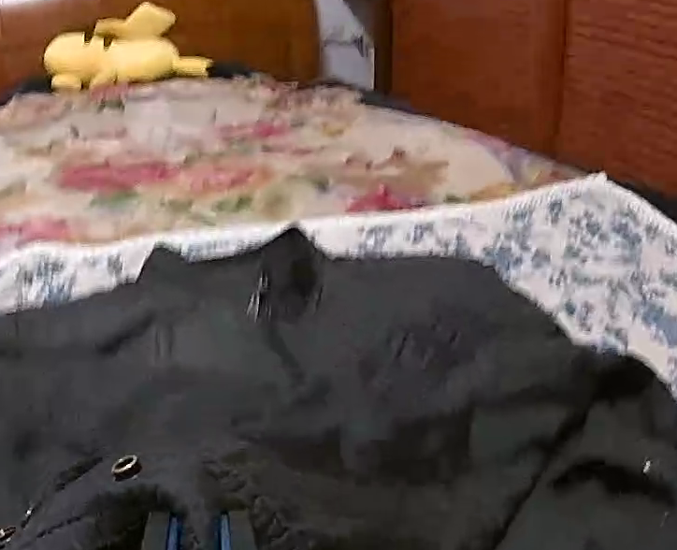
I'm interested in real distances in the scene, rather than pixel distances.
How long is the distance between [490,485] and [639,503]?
10.5cm

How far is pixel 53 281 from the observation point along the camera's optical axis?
523 mm

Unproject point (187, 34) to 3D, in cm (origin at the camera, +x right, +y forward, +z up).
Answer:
(-41.8, 164.7, 76.0)

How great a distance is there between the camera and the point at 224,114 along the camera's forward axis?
52.67 inches

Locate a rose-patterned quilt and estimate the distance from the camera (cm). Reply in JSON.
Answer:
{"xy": [179, 164], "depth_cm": 96.0}

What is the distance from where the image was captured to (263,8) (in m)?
1.754

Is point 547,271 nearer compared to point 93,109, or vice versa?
point 547,271

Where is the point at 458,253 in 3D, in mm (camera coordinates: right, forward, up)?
(136, 649, 28)

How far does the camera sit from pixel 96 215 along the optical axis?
0.710 m

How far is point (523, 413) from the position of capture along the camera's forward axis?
31.9 cm

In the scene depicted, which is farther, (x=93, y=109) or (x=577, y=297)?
(x=93, y=109)

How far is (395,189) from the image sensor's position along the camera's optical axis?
2.783ft

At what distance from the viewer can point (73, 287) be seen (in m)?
0.515

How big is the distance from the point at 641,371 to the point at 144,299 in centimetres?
39.4

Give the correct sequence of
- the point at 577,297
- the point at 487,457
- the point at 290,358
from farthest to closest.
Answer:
the point at 577,297
the point at 290,358
the point at 487,457

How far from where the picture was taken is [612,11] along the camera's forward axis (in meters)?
0.939

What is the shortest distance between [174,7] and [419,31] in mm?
726

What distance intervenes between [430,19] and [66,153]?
1.006m
